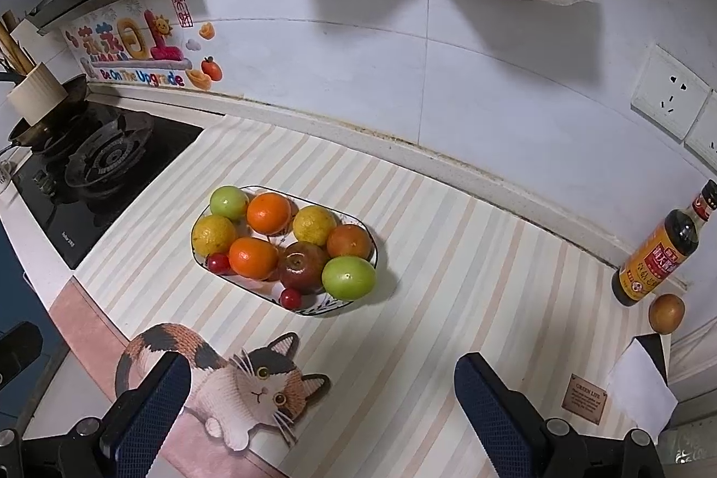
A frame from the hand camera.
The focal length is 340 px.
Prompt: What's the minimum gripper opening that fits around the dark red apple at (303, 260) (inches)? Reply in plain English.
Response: The width across the dark red apple at (303, 260) works out to 2.1 in.

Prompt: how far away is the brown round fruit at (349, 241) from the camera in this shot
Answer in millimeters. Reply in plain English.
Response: Along the camera's viewing axis, the brown round fruit at (349, 241) is 403 mm out.

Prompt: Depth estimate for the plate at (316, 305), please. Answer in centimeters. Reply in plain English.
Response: The depth of the plate at (316, 305) is 41.7 cm.

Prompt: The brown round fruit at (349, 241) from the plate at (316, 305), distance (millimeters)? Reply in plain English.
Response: Taking depth into account, the brown round fruit at (349, 241) and the plate at (316, 305) are 89 mm apart.

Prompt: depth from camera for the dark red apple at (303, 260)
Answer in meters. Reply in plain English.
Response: The dark red apple at (303, 260) is at a depth of 0.394 m.

